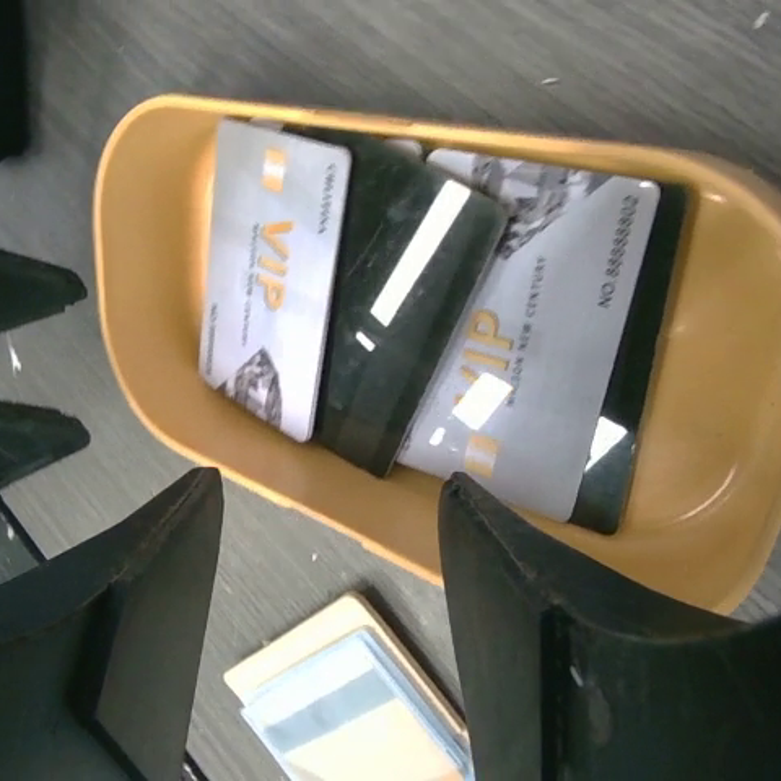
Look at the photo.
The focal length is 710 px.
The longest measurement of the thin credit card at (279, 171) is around 0.084m.
